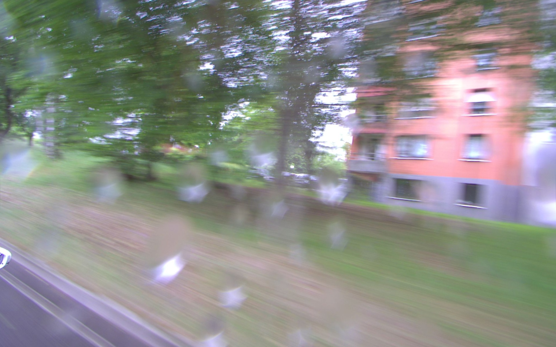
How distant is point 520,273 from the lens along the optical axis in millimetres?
3821

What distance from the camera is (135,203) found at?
266 inches

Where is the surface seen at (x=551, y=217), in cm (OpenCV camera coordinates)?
(1589, 201, 1667)

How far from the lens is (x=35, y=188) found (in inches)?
319

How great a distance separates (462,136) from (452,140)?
1.85ft

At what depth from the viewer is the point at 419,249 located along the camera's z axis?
4717mm

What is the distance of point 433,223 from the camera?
6768mm

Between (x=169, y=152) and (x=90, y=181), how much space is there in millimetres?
13143

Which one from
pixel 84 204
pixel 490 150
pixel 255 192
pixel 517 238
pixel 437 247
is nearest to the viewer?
pixel 437 247

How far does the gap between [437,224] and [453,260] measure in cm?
237

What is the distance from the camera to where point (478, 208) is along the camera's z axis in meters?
16.6

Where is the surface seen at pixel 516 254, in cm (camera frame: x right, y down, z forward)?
(377, 113, 455)

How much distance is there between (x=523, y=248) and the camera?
477cm

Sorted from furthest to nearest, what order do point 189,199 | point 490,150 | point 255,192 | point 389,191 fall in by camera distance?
1. point 389,191
2. point 490,150
3. point 255,192
4. point 189,199

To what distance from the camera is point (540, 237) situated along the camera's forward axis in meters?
5.56

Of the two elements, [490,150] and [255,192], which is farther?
[490,150]

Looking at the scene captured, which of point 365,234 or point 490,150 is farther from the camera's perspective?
point 490,150

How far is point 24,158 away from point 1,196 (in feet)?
23.2

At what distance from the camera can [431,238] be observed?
5.22 meters

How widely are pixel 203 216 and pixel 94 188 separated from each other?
4.52 meters

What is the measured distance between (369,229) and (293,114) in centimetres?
316

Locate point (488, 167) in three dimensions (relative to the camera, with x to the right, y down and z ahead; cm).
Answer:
(1211, -78, 1652)

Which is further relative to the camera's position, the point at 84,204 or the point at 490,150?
the point at 490,150
